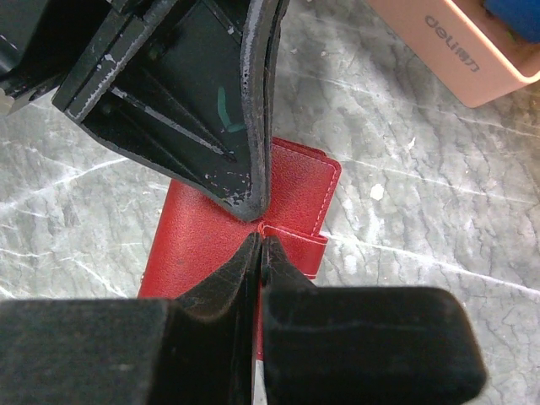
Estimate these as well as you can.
Query: I want to know how far pixel x=73, y=200 is from the camera.
a. 71.4 centimeters
b. 18.3 centimeters
c. 36.1 centimeters
Result: b
Query: In terms of depth, which comes first from the camera: pixel x=204, y=148 or pixel x=409, y=259?
a. pixel x=204, y=148
b. pixel x=409, y=259
Result: a
Query: Need to know how much deeper pixel x=0, y=170 is than pixel x=402, y=24.
a. 6.6 centimeters
b. 14.0 centimeters
c. 1.5 centimeters
d. 3.1 centimeters
Result: d
Query: For this image, determine the depth of pixel x=396, y=60.
a. 9.0 centimeters
b. 57.1 centimeters
c. 30.8 centimeters
d. 16.6 centimeters
Result: d
Query: quick q: pixel x=285, y=24 under 30 centimeters from the cam?
a. Yes
b. No
Result: a
